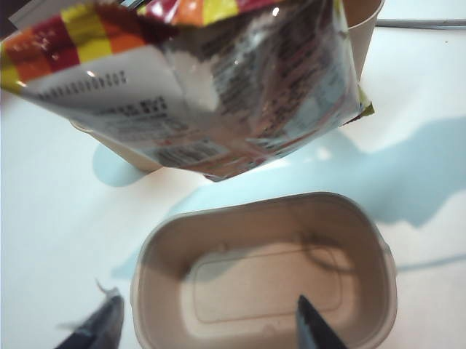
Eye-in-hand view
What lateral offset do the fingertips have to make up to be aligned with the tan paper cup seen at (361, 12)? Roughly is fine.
I'd say 5 inches to the right.
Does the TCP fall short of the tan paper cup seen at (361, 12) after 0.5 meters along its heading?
no
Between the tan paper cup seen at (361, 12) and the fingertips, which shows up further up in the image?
The tan paper cup seen at (361, 12) is further up in the image.
